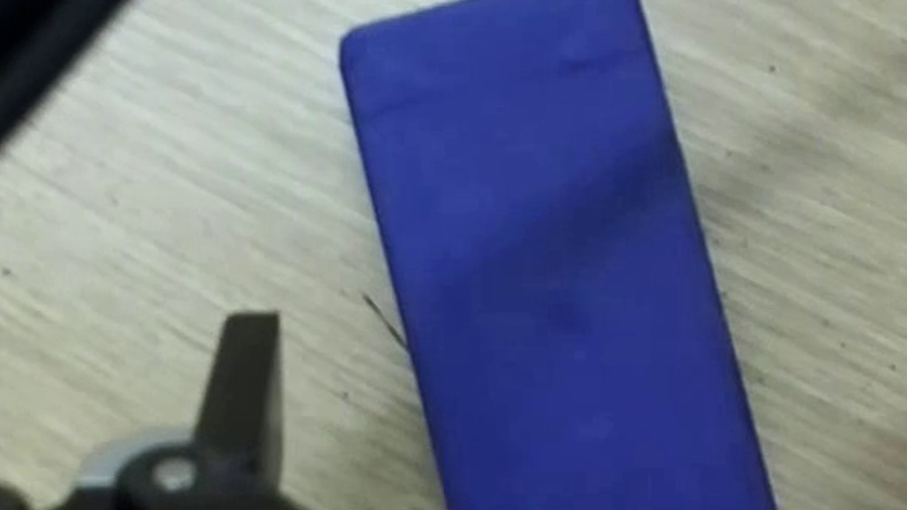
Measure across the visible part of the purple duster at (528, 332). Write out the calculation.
Physical span ~ 4.8 cm
Opposite edges: (413, 364), (714, 283)
Span in the image = sqrt((714 - 413)**2 + (364 - 283)**2) = 312 px
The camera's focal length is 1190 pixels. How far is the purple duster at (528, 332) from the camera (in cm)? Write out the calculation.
Distance from the camera = focal length * physical span / span in the image = 1190 * 4.8 / 312 = 18.3 cm
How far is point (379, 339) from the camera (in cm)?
21.4
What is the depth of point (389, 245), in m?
0.189
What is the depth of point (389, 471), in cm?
21.3
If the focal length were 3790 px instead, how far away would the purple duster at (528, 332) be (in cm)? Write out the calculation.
Distance from the camera = focal length * physical span / span in the image = 3790 * 4.8 / 312 = 58.3 cm
